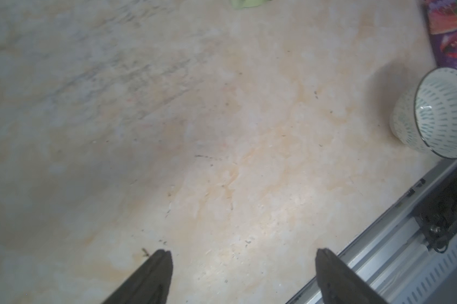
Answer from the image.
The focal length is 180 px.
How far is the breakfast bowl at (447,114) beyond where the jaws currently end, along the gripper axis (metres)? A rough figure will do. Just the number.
0.20
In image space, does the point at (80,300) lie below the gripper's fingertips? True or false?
True.
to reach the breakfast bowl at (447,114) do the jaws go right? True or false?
True.
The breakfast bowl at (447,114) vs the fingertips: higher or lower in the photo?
Higher.
